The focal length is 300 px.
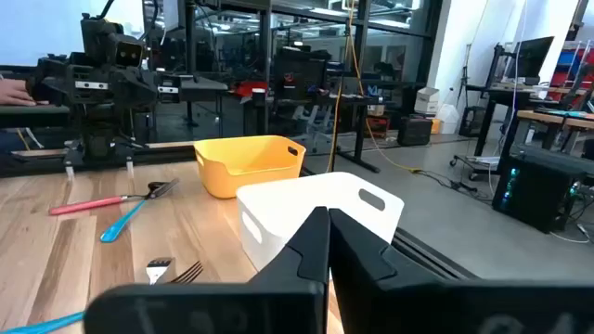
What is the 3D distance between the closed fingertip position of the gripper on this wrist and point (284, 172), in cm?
47.7

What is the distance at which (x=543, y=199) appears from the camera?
2.285 metres

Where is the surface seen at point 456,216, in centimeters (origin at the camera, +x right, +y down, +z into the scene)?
(123.9, 39.0, 241.5)

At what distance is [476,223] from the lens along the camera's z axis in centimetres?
233.5

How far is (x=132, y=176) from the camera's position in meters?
0.613

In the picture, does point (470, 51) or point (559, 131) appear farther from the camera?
point (470, 51)

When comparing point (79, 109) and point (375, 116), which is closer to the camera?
point (79, 109)

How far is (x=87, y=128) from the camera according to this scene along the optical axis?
609 mm

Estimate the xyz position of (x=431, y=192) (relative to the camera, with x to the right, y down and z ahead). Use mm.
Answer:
(1226, 232, 2860)

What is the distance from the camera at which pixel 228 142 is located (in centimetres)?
64.6

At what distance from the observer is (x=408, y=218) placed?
92.16 inches

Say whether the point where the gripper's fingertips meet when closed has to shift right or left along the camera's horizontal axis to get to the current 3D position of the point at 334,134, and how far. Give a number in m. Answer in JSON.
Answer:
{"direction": "right", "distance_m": 0.280}

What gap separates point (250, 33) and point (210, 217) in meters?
3.509

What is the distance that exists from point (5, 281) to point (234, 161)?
0.405m

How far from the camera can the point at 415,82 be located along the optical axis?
16.868 ft

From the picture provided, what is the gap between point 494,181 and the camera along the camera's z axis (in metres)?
3.097

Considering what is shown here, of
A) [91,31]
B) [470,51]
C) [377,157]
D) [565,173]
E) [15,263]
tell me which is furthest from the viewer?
[470,51]

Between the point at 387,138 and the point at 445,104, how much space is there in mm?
1631

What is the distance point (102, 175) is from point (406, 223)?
2074 millimetres

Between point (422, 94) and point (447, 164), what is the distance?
1914 millimetres

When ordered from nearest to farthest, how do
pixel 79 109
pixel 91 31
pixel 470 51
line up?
pixel 91 31, pixel 79 109, pixel 470 51

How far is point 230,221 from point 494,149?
4.312 m

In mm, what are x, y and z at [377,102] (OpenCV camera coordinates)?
(760, -662, 3045)

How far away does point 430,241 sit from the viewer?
6.692 ft

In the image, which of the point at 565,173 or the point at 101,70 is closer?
the point at 101,70

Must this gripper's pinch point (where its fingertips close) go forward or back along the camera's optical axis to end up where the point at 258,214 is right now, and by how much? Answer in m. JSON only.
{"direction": "forward", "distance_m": 0.227}

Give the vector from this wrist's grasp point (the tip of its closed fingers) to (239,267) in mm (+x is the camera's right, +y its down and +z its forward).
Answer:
(-88, 105, 265)
